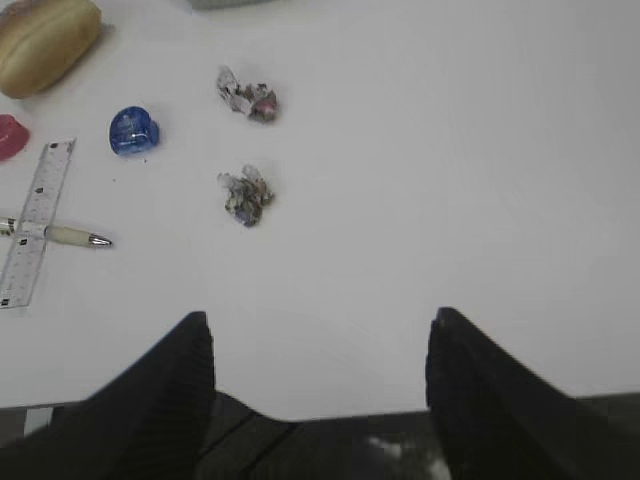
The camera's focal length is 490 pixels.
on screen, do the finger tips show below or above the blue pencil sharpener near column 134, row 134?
below

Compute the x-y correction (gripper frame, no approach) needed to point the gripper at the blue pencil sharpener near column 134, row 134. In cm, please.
14.5 to the left and 3.0 down

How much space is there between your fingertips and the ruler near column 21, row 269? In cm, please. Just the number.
34.8

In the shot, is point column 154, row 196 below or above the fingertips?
above

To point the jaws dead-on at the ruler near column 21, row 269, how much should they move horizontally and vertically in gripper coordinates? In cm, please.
22.4 to the left and 11.9 down

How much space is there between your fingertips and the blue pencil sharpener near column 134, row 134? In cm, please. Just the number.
33.7

